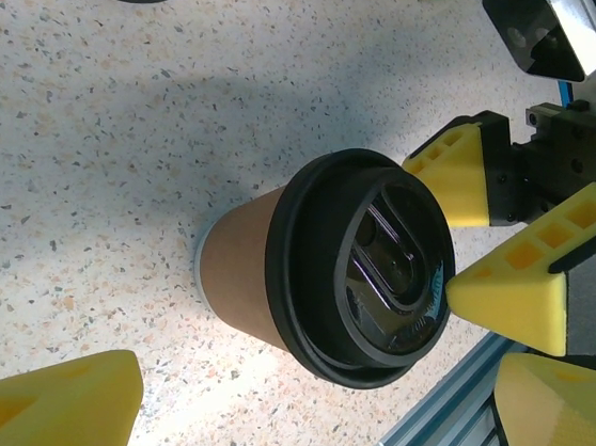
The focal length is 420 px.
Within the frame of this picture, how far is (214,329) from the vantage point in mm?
213

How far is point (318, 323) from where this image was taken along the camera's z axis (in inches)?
5.14

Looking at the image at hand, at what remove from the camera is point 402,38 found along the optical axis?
338mm

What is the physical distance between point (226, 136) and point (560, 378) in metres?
0.19

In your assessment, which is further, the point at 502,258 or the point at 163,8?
the point at 163,8

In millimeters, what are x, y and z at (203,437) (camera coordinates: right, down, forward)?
(-46, 105, 205)

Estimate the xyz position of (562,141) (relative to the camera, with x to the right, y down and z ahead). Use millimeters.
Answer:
(117, -36, 178)

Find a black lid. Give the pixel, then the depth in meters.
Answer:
[365,269], 0.136 meters

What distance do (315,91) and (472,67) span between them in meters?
0.23

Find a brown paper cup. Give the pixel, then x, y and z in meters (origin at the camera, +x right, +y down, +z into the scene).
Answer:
[242, 274], at (-0.020, 0.019, 0.157)

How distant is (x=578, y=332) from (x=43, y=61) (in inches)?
8.89

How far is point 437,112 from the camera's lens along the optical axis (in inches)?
14.29

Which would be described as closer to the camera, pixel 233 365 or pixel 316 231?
pixel 316 231

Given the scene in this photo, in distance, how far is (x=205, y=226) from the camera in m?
0.21

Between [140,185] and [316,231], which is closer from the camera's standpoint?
[316,231]

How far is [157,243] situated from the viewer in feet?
0.65

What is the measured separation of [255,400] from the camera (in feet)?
0.74

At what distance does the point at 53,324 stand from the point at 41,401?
4.55 inches

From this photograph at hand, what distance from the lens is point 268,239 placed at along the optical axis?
0.14m
